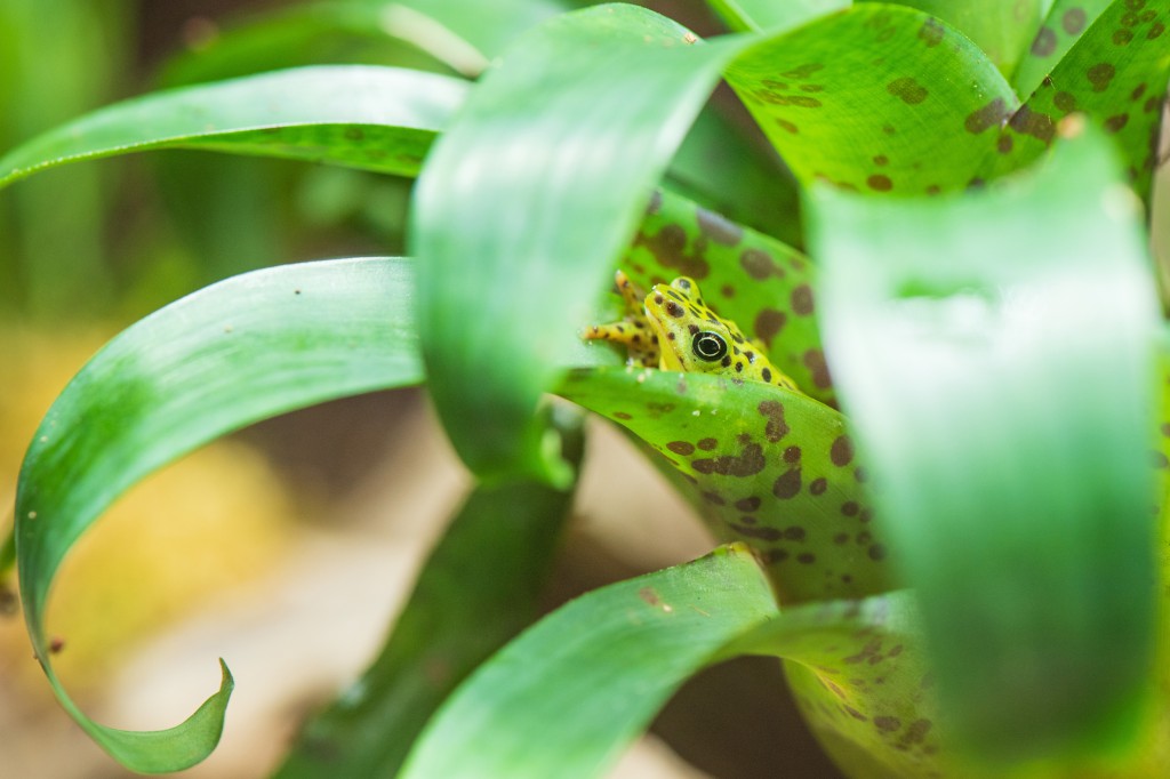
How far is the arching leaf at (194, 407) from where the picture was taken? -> 14.1 cm
